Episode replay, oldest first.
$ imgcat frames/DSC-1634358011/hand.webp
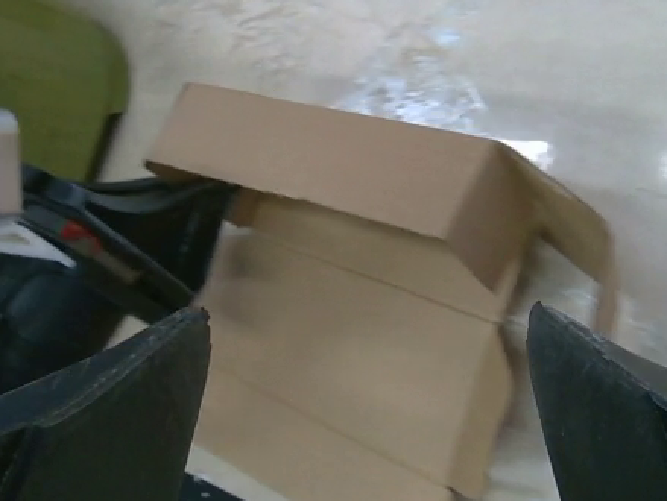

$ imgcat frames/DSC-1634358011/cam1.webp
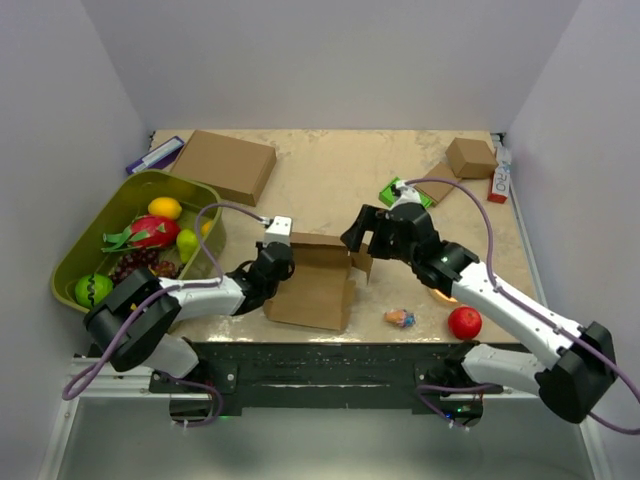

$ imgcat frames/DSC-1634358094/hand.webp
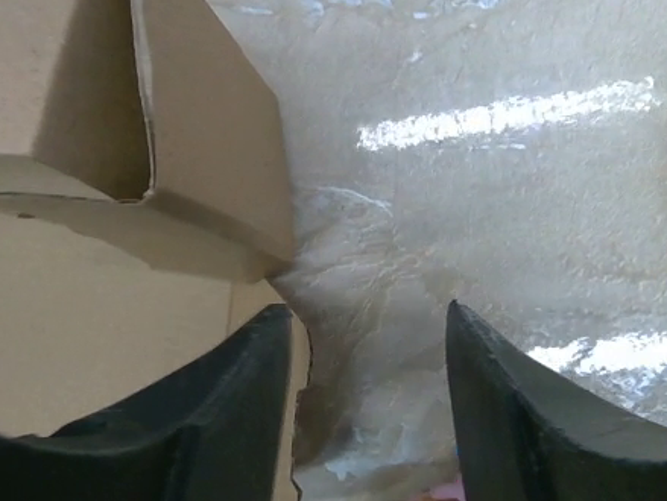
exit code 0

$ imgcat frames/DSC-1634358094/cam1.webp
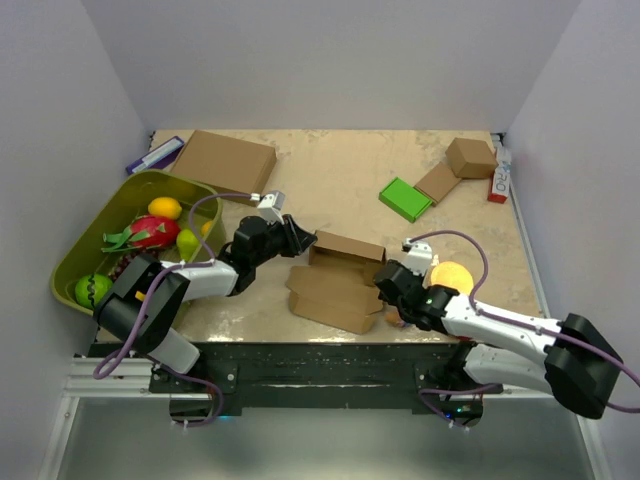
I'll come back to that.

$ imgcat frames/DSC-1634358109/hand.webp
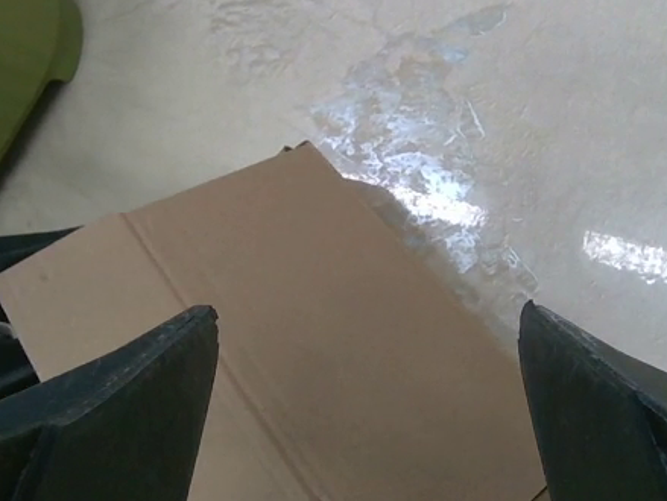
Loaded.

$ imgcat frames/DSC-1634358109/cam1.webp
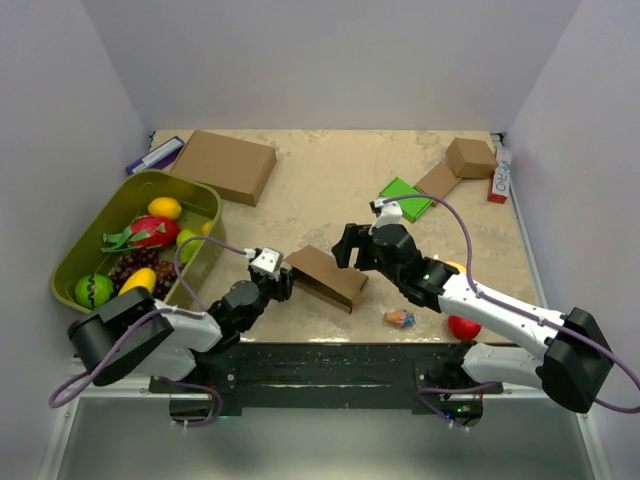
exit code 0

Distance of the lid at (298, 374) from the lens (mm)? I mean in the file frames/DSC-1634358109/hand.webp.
212
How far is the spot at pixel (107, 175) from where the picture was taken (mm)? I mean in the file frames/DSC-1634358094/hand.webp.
105
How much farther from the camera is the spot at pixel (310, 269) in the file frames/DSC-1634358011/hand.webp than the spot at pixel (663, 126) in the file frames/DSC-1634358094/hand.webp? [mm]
194
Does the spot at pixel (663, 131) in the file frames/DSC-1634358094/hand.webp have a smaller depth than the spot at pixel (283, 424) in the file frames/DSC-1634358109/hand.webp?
Yes
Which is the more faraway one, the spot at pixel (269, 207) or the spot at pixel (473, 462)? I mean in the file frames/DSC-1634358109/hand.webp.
spot at pixel (269, 207)
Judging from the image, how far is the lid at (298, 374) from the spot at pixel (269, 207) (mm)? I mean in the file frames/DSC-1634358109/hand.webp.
74
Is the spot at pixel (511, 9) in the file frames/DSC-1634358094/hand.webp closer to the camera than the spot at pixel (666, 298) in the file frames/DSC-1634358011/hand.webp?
Yes
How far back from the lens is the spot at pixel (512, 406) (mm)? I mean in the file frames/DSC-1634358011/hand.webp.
306
